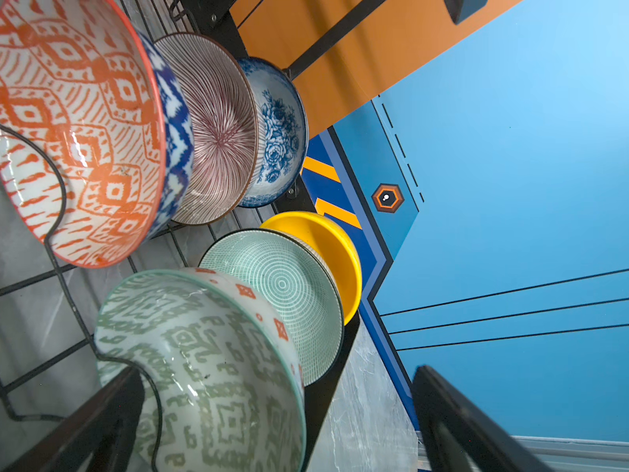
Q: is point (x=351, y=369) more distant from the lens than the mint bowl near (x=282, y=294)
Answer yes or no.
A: Yes.
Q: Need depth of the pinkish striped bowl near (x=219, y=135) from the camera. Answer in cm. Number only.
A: 22.2
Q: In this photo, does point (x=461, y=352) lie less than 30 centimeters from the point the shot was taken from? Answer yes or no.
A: No.
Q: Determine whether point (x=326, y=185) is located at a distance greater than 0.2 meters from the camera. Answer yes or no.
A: Yes.
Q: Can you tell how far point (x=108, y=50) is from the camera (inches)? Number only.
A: 4.7
